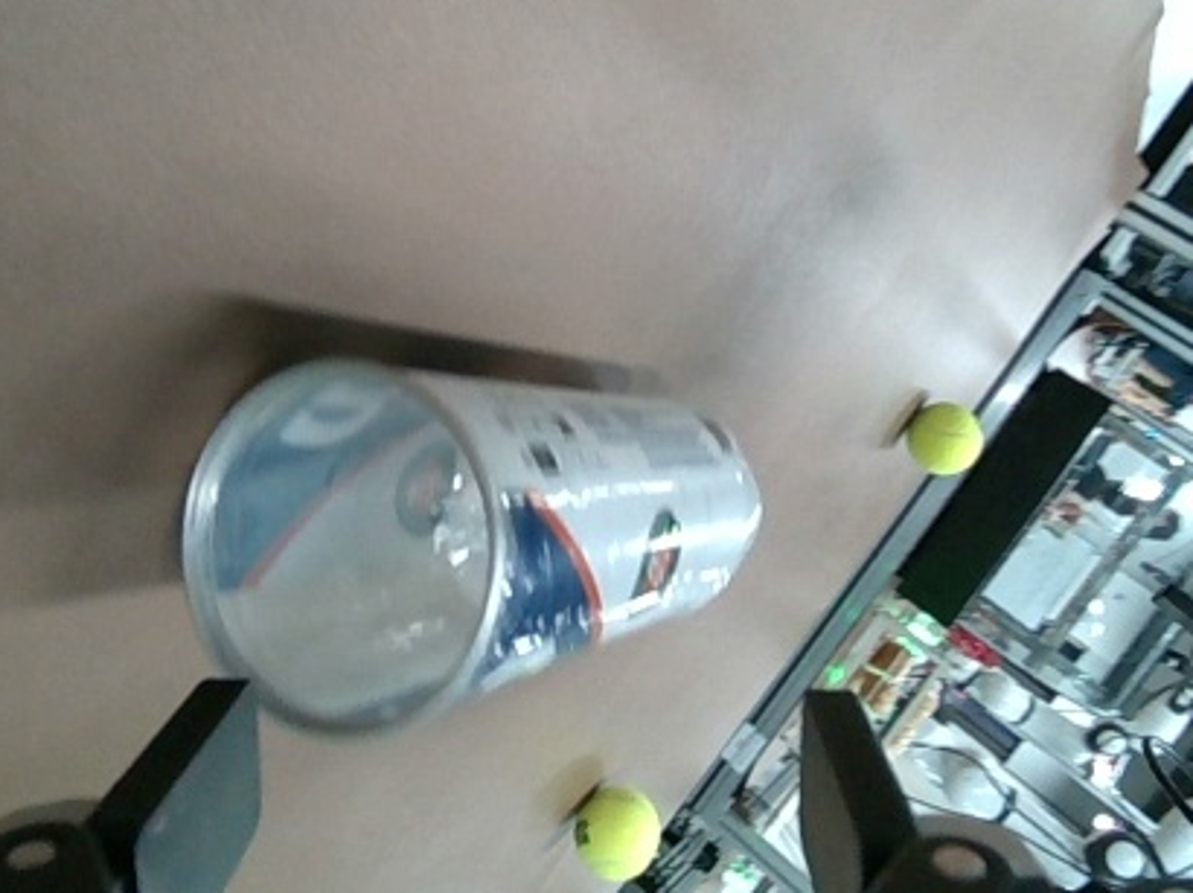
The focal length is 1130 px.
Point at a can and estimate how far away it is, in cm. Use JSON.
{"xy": [394, 554], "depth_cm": 23.2}
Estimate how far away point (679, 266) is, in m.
0.38
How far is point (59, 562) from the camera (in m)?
0.22
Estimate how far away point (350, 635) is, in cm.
22.9
